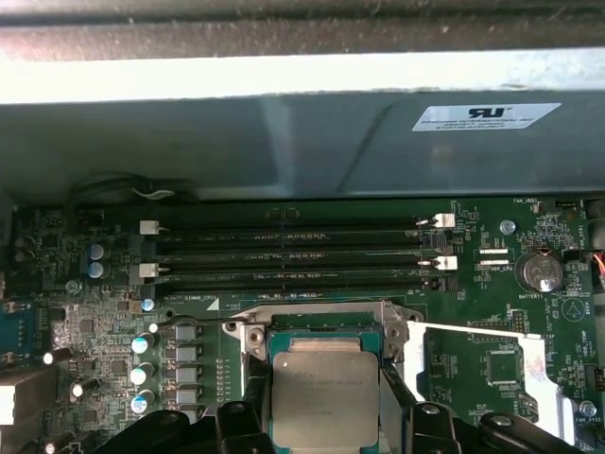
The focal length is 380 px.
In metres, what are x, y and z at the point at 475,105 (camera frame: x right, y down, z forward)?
(0.039, -0.028, 0.083)

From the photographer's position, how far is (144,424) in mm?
98

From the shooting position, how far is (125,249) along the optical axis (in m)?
0.194

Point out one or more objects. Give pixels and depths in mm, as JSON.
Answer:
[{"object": "coin battery", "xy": [541, 272], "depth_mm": 189}, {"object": "case wall", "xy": [302, 142], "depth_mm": 112}, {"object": "cpu", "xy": [323, 392], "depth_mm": 148}]

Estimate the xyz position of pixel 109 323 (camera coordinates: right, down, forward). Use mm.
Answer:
(-100, 48, 191)

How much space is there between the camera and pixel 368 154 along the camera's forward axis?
0.400 ft

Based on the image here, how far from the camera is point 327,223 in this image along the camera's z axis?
195 millimetres

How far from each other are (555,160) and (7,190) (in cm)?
22.8

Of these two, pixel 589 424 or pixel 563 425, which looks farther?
pixel 589 424

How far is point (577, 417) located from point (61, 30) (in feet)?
0.836

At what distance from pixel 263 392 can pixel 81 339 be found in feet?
0.392

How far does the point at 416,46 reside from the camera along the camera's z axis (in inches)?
1.90

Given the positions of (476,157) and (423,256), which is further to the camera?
(423,256)

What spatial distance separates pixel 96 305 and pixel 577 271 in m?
0.253

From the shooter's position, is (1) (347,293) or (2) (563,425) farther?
(1) (347,293)

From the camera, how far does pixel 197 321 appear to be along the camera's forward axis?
0.191 m

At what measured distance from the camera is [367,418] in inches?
5.82

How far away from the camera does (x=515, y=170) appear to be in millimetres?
150
